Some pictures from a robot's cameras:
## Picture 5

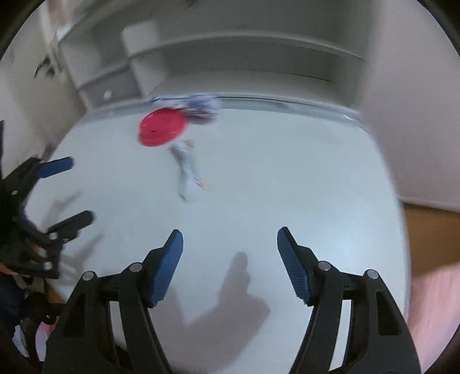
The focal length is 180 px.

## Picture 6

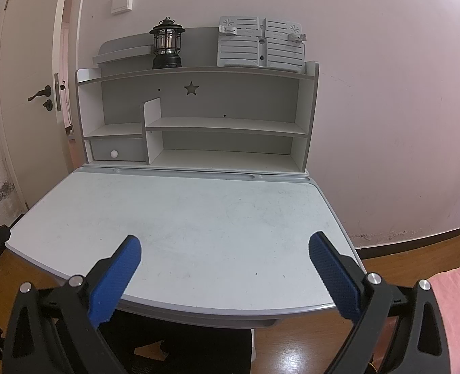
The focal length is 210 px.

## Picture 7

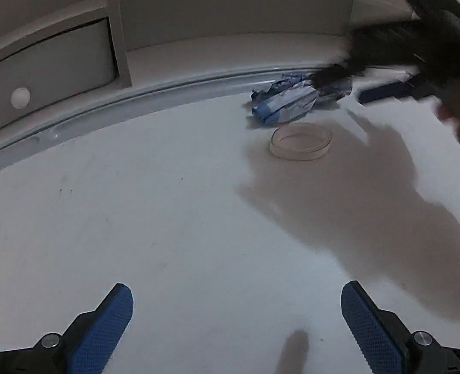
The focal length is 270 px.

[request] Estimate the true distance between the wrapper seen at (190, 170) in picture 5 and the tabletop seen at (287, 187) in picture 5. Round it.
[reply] Around 5 inches.
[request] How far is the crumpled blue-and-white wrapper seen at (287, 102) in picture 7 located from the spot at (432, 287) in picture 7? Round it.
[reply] Around 8 inches.
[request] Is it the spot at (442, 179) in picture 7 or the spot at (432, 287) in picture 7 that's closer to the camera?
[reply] The spot at (432, 287) in picture 7.
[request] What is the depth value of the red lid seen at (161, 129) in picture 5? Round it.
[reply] Around 10 inches.
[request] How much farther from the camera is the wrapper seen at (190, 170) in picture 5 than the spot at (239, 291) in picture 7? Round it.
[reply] 3 inches.
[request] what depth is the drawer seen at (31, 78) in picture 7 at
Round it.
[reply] Around 9 inches.
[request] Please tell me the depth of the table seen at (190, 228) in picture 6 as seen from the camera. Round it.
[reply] Around 16 inches.
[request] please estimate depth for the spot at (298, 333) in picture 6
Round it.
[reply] Around 28 inches.
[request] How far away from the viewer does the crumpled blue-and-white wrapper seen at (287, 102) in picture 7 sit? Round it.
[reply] Around 9 inches.
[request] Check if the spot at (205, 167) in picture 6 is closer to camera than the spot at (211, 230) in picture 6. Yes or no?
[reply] No.
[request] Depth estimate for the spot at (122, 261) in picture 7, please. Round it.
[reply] Around 6 inches.
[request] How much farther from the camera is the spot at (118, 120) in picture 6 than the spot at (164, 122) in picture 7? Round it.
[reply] 18 inches.
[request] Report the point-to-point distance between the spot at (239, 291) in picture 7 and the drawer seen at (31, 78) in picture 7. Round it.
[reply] Around 12 inches.
